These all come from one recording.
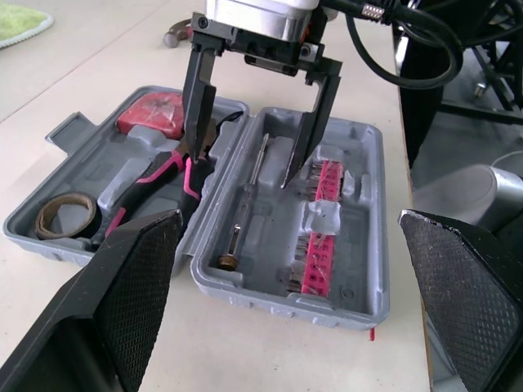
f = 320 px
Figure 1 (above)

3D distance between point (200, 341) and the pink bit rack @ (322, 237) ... 4 inches.
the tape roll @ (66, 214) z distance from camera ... 9 inches.
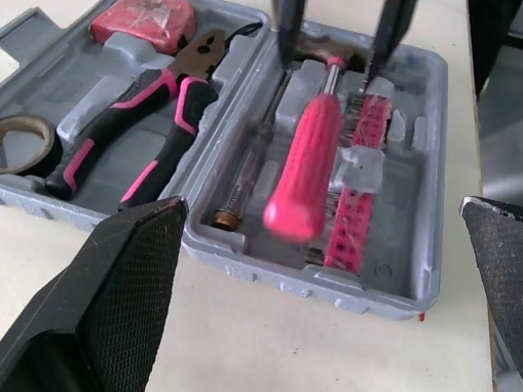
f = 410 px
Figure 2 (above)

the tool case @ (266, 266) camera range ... 7 inches.
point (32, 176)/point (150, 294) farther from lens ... Point (32, 176).
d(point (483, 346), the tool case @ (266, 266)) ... 4 inches.
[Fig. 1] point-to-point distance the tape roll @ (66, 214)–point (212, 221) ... 4 inches.
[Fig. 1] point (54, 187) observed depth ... 9 inches.
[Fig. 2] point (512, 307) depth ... 3 inches.
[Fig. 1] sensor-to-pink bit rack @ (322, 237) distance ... 9 inches.
